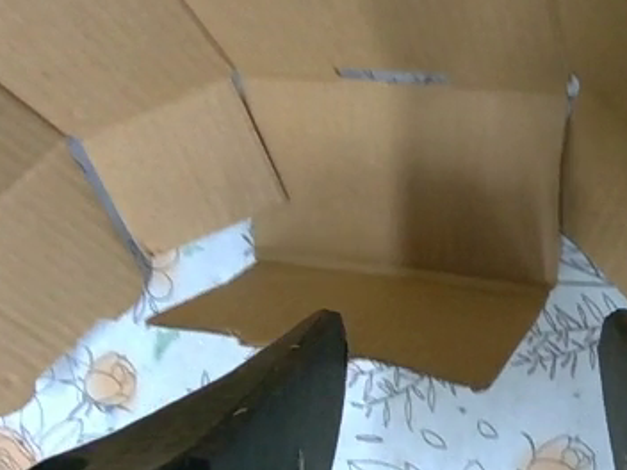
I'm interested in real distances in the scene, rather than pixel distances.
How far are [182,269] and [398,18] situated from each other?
0.356 feet

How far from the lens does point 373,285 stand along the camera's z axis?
206 mm

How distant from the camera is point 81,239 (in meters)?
0.24

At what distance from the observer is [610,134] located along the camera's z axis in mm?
169

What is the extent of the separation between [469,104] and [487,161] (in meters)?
0.01

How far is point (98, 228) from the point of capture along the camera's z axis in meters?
0.24

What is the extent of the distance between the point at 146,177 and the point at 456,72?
0.10 metres

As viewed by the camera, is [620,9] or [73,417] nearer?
[620,9]

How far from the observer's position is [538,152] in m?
0.18

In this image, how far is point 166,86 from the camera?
217 millimetres

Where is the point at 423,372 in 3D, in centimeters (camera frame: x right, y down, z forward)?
(2.4, 2.9, 16.3)

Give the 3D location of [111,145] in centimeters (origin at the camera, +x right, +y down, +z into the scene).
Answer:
(-5.4, -2.5, 22.7)

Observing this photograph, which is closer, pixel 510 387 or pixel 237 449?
pixel 237 449

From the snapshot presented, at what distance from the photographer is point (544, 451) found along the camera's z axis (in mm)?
197

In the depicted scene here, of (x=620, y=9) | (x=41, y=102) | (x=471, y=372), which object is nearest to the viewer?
(x=620, y=9)

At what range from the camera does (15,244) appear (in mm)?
229

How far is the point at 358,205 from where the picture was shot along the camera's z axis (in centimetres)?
21.5

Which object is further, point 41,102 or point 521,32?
point 41,102

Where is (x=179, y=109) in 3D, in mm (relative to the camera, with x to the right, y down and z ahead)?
(-35, -34, 223)

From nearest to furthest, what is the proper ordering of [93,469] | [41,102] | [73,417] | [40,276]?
[93,469]
[41,102]
[40,276]
[73,417]

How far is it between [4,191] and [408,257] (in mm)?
107

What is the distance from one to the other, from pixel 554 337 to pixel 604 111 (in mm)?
62
